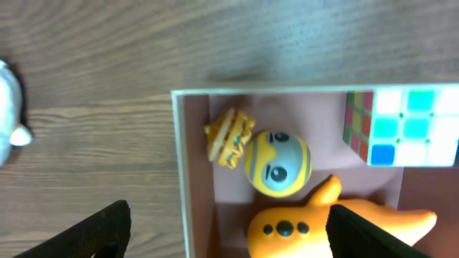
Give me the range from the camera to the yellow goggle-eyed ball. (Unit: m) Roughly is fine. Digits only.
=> 0.18
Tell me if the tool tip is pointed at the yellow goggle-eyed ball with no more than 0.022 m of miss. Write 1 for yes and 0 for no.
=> 0
